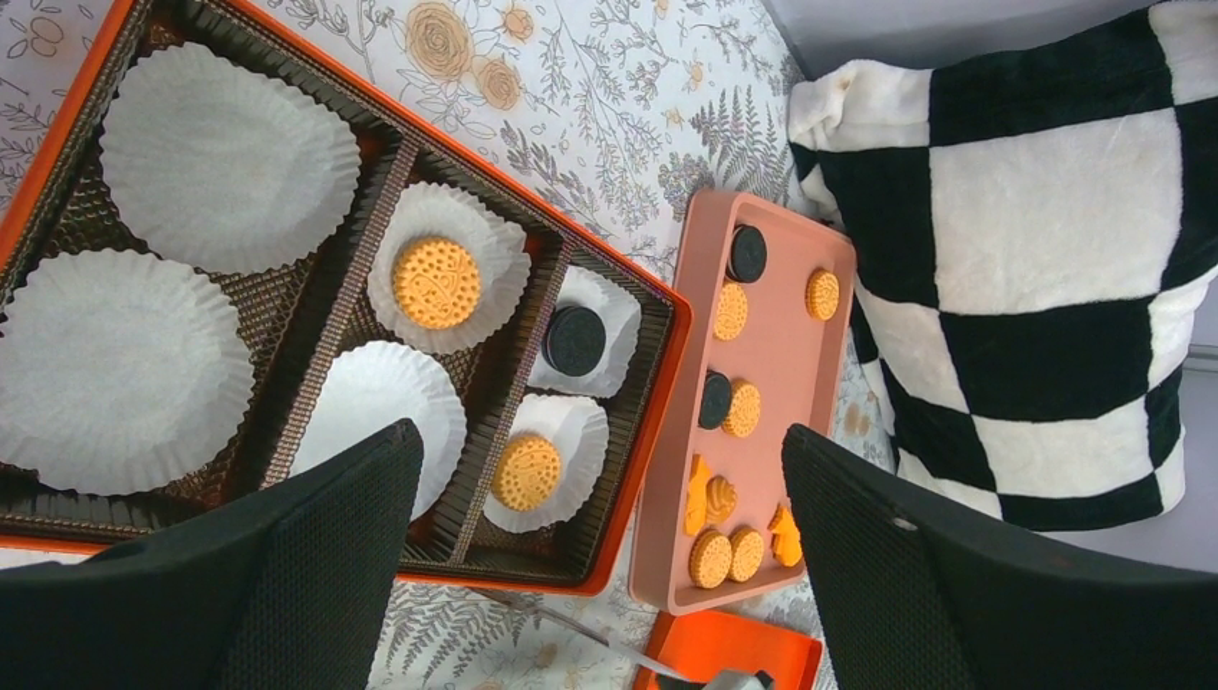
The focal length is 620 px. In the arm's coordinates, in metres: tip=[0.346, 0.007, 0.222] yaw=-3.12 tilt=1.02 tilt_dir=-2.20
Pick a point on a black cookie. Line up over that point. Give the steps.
Black cookie: pixel (572, 348)
Going straight down, the gripper lands at: (333, 359)
Offset right in the image ≈ 0.159 m
Offset up in the image ≈ -0.010 m
Image right, in the arm's axes = (cos(yaw), sin(yaw)) = (cos(-3.12), sin(-3.12)) = (-1.000, -0.022)
Image up, in the arm's axes = (-sin(yaw), cos(yaw)) = (0.022, -1.000)
Move = offset right * image right + offset up * image up = 0.159 * (-1.000, -0.022) + (-0.010) * (0.022, -1.000) = (-0.159, 0.007) m
Goal = tip + move = (0.346, 0.007) + (-0.159, 0.007) = (0.187, 0.014) m
Distance to move = sqrt((-0.159)^2 + 0.007^2) = 0.159 m
Lined up to begin with (within 0.02 m)? 0.159 >= 0.02, so no
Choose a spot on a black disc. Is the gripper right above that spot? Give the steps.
Black disc: pixel (717, 388)
Going straight down, the gripper lands at: (333, 359)
Offset right in the image ≈ 0.296 m
Offset up in the image ≈ -0.052 m
Image right, in the arm's axes = (cos(yaw), sin(yaw)) = (cos(-3.12), sin(-3.12)) = (-1.000, -0.022)
Image up, in the arm's axes = (-sin(yaw), cos(yaw)) = (0.022, -1.000)
Move = offset right * image right + offset up * image up = 0.296 * (-1.000, -0.022) + (-0.052) * (0.022, -1.000) = (-0.297, 0.045) m
Goal = tip + move = (0.346, 0.007) + (-0.297, 0.045) = (0.049, 0.052) m
Distance to move = sqrt((-0.297)^2 + 0.045^2) = 0.300 m
Lined up (within 0.02 m)? 0.300 >= 0.02, so no
